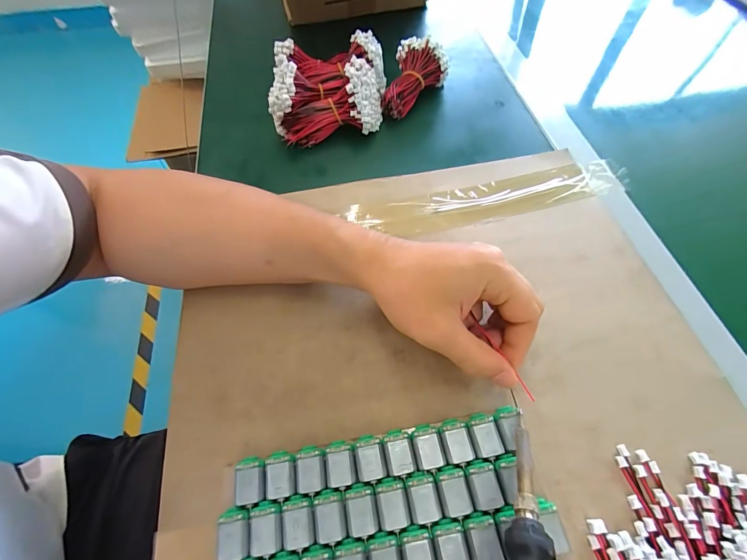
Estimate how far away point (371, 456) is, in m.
0.222
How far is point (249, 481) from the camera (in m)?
0.217
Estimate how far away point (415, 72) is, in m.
0.384
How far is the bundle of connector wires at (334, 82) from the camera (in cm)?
40.0
